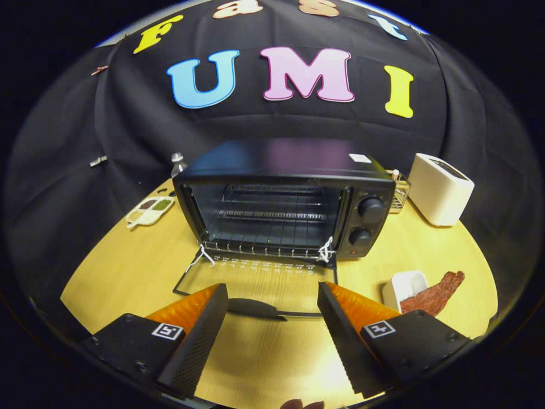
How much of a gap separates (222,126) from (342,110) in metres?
0.48

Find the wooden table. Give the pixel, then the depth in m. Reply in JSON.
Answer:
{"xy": [130, 272], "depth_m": 0.315}

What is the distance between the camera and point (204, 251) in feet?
1.06

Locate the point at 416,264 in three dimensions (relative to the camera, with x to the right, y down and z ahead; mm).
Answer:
(300, 138, 280)

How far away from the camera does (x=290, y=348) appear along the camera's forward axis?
0.18 metres

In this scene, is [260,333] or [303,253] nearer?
[260,333]

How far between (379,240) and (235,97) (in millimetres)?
725

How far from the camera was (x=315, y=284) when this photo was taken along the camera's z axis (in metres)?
0.28

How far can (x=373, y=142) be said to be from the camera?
2.173 feet

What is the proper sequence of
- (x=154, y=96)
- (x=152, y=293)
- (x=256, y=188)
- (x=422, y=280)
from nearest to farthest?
1. (x=422, y=280)
2. (x=152, y=293)
3. (x=256, y=188)
4. (x=154, y=96)

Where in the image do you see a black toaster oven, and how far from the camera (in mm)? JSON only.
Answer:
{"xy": [284, 199], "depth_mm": 426}

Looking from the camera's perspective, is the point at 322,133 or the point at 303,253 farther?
the point at 322,133

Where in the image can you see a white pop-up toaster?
(440, 188)

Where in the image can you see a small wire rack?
(399, 190)

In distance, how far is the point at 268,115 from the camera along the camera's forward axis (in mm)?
644

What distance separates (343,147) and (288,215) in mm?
196

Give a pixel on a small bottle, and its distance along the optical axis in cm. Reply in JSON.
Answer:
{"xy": [177, 163], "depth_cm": 39.7}

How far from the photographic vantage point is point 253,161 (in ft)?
0.90

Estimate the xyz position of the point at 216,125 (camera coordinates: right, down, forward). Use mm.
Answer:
(-228, -372, 671)

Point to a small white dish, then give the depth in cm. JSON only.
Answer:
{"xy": [403, 287], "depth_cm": 21.5}

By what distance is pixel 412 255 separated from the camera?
0.30m

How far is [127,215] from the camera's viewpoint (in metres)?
0.49

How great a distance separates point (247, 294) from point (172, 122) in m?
0.79
